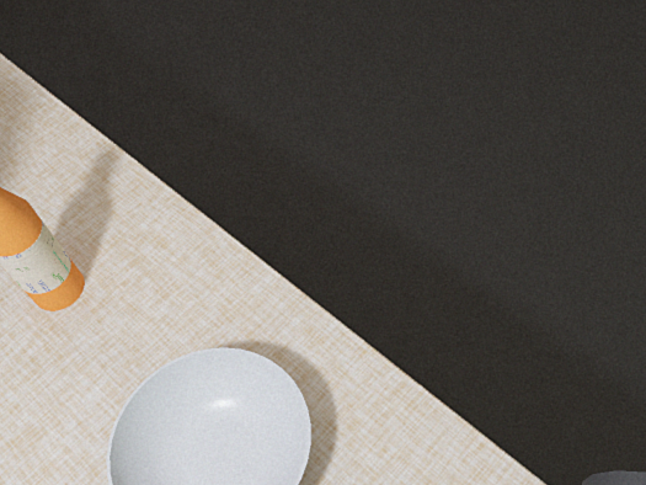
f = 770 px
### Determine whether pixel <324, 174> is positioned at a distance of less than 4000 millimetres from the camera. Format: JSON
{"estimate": true}

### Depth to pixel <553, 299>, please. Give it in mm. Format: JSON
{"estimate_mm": 1537}

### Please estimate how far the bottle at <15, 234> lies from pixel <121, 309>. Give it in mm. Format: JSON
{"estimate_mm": 153}

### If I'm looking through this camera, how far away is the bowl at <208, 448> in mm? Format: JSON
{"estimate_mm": 779}

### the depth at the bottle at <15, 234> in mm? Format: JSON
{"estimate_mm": 787}

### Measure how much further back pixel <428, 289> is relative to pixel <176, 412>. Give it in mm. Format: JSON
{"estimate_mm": 795}

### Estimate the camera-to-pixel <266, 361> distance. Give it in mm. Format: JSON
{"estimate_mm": 766}

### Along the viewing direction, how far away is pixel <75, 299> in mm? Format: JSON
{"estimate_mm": 902}

